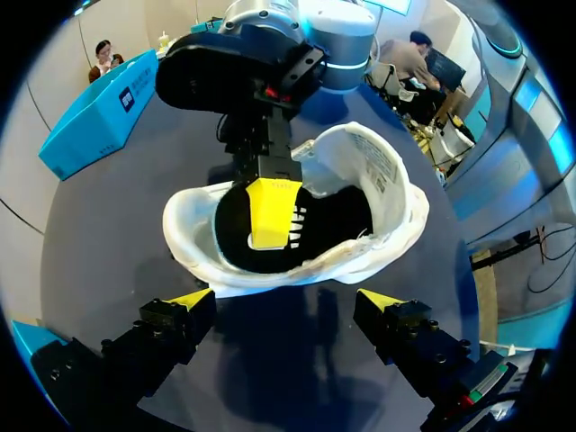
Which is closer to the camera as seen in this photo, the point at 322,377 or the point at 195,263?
the point at 195,263

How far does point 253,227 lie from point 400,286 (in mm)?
211

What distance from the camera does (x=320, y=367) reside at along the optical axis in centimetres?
16.3

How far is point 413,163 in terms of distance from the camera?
30.0 cm

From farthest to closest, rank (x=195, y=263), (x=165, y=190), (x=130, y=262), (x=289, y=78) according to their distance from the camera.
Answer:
(x=165, y=190), (x=130, y=262), (x=195, y=263), (x=289, y=78)

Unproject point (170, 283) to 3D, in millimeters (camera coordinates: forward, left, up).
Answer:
(188, 139, -76)

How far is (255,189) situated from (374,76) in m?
2.060

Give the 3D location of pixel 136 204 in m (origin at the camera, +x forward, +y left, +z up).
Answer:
(0.226, 0.231, 0.024)

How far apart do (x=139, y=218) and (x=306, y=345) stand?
0.278 metres

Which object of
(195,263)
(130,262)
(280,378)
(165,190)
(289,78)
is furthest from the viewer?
(165,190)

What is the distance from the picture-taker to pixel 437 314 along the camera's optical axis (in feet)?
0.616

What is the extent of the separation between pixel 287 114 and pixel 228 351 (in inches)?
8.98

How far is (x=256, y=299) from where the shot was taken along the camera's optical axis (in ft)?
0.631

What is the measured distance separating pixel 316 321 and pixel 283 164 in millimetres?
169

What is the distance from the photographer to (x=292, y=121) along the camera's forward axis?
313mm

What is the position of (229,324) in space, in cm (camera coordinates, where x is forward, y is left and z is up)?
(17.8, 6.1, -11.3)

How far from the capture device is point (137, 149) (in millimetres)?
272

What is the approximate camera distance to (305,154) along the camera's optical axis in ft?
0.454

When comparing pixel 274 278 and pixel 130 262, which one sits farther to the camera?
pixel 130 262

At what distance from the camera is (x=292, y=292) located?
199 millimetres

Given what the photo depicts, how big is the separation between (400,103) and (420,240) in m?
1.904

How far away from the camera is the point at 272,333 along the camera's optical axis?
0.584ft
